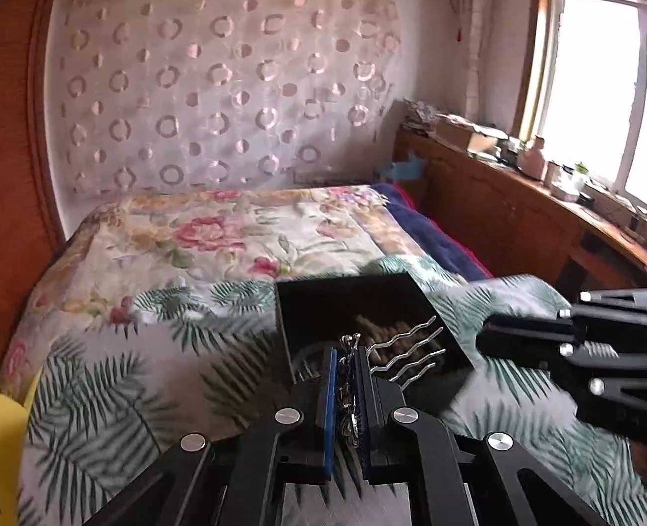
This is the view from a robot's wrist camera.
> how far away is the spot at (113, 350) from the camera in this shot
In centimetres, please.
24.1 centimetres
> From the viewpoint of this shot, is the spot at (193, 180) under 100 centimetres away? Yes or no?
no
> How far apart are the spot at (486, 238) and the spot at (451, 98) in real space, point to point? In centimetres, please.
116.4 centimetres
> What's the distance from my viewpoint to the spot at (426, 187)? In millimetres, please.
1873 millimetres
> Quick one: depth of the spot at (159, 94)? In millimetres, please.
1459 millimetres
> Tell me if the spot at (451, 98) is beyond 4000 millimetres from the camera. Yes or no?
no
